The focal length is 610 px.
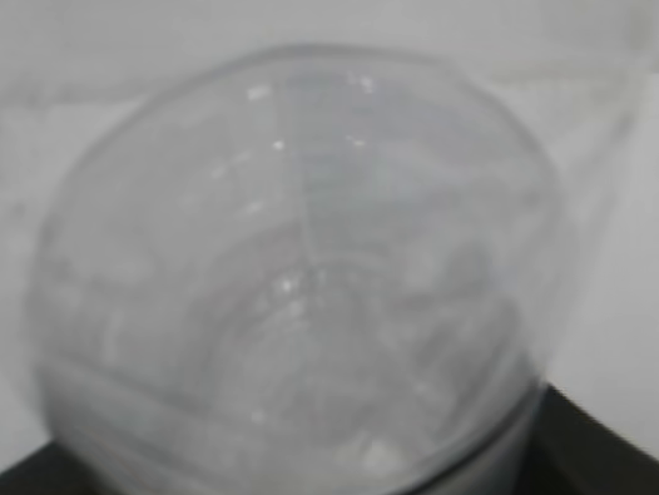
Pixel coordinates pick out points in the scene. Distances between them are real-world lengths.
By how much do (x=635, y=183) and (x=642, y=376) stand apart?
0.342ft

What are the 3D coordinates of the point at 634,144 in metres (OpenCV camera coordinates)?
(0.144, -0.049, 0.289)

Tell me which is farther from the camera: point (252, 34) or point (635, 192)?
point (252, 34)

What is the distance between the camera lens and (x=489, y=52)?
1.127 feet

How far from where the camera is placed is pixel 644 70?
13.37 inches

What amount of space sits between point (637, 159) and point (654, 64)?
0.097m

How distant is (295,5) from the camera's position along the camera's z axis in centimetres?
33.3

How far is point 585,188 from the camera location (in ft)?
0.889

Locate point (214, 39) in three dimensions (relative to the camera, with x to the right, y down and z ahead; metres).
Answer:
(-0.065, -0.119, 0.348)

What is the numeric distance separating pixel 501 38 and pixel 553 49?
3.0 centimetres

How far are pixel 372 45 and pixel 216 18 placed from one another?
0.089 metres

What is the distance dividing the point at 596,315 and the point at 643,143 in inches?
4.52

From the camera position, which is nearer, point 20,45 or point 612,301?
point 612,301

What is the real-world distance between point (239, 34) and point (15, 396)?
22.1cm

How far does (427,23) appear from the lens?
0.335m

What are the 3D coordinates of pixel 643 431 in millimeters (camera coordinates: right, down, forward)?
(93, 54, 185)

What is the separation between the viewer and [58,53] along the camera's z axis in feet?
1.181

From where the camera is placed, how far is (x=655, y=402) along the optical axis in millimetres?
191

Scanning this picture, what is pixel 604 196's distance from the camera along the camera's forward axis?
0.870ft

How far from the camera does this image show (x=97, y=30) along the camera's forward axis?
351 millimetres

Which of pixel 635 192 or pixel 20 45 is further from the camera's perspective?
pixel 20 45
